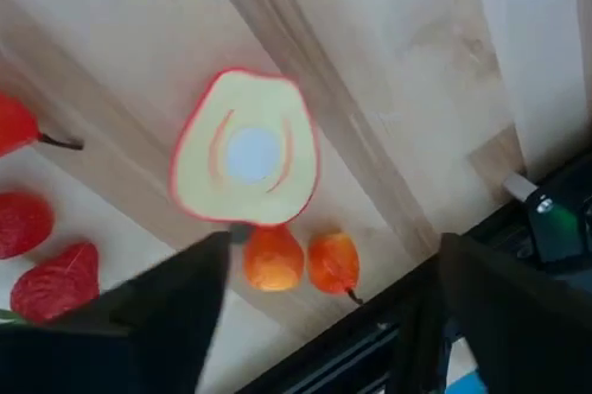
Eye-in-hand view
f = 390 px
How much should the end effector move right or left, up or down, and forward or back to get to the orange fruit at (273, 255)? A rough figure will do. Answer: Left: 23 mm / down: 36 mm / forward: 55 mm.
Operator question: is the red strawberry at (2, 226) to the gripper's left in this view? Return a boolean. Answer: True
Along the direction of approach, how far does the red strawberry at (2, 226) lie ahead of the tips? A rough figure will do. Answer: 26 mm.
